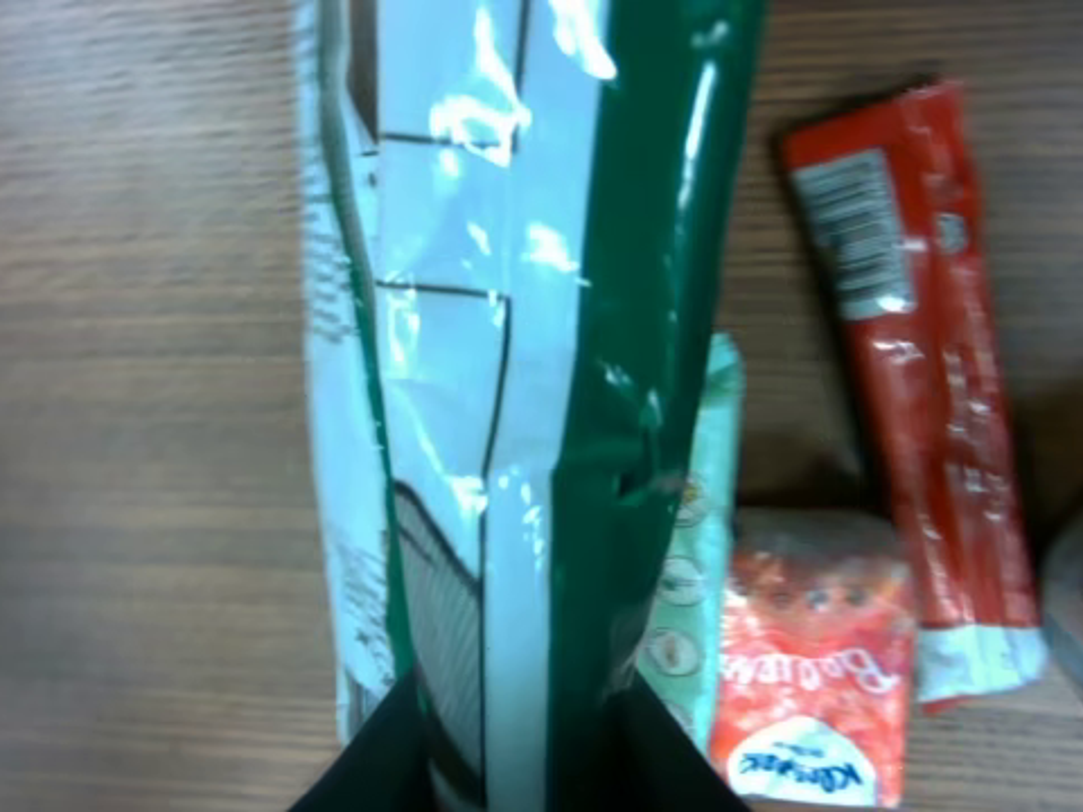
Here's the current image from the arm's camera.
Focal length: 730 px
(1) If each object's y is its pixel distance from the top edge of the image, which is farther from zero, the package at (878,161) or the packet at (553,323)?
A: the packet
B: the package
Solution: A: the packet
(2) Would the lens need a shorter focus distance for the package at (878,161) than for the packet at (553,323)?
A: yes
B: no
Solution: B: no
(3) Suppose the robot spins its wrist half a turn around the camera's viewing axis. Would the packet at (553,323) then appear right or left of the package at (878,161)?
A: right
B: left
Solution: A: right
(4) Should I advise someone starting from the packet at (553,323) to search to the right in the image for the barcode at (849,195)?
A: yes
B: no
Solution: A: yes
